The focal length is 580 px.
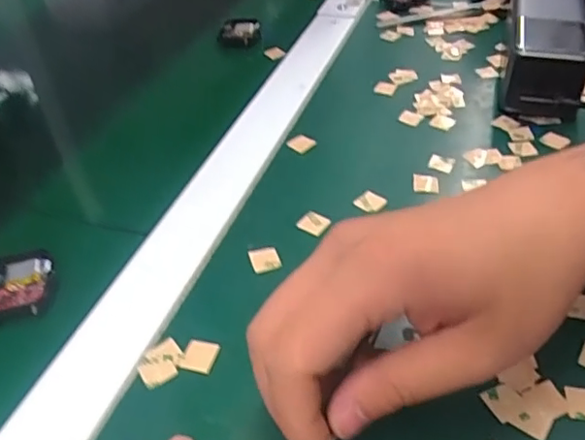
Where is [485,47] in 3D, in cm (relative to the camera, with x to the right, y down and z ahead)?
(16.9, -15.1, 50.8)

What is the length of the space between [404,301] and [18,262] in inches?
9.32

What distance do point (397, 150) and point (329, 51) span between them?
0.159 meters

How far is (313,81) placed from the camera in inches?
18.47

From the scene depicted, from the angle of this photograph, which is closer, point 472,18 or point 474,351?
point 474,351

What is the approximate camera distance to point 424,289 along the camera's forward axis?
0.610ft

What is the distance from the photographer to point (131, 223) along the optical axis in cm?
99.8

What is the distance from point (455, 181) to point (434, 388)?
0.200 m

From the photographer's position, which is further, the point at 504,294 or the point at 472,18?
the point at 472,18

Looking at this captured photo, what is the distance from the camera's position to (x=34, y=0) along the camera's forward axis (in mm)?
786

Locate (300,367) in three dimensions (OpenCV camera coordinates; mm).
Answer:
(2, 47, 182)

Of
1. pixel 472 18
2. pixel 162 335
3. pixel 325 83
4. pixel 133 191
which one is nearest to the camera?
pixel 162 335

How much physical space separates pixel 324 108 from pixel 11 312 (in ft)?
0.830

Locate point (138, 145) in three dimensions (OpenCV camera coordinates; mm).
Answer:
(-238, -115, 894)

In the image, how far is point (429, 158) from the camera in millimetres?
387

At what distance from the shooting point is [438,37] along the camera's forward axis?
0.531 m

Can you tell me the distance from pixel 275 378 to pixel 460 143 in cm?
26.4

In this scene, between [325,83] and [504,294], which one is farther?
[325,83]

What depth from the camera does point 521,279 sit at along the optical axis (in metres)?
0.195

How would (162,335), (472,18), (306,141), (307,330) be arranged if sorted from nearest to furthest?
1. (307,330)
2. (162,335)
3. (306,141)
4. (472,18)

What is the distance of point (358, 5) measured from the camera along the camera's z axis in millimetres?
599

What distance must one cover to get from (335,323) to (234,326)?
118mm

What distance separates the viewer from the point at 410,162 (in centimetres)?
38.6
